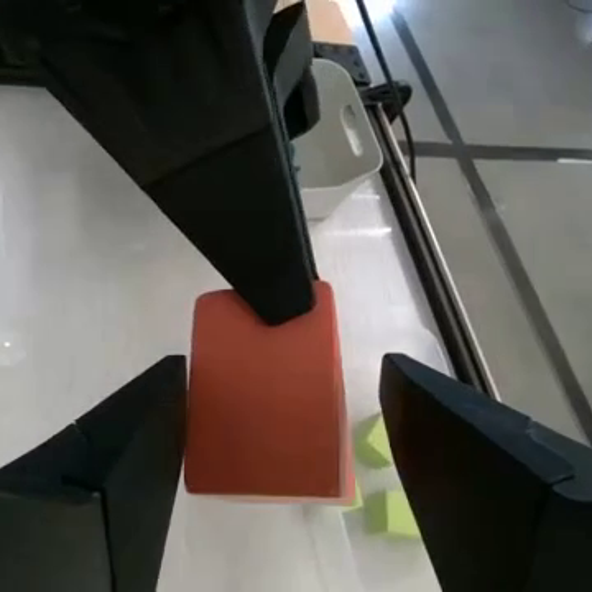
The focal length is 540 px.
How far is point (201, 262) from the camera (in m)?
0.470
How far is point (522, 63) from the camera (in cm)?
239.4
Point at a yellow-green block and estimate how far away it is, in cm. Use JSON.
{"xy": [387, 507], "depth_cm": 38.8}
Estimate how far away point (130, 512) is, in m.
0.069
